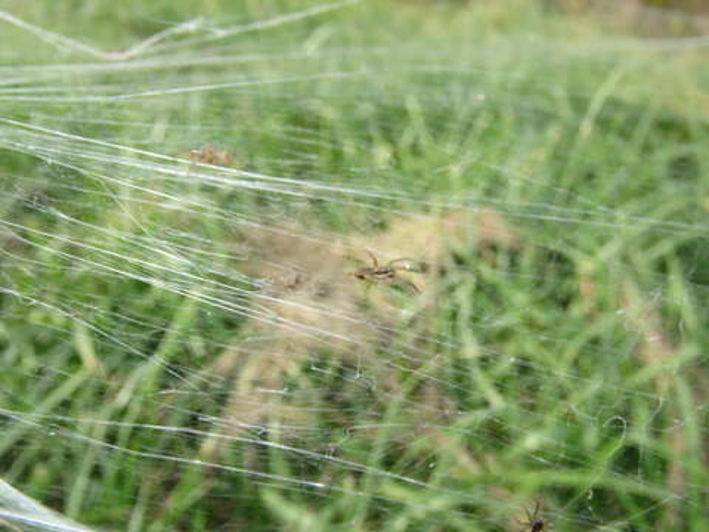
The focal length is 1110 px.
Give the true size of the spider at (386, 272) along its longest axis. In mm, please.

Approx. 18 mm.

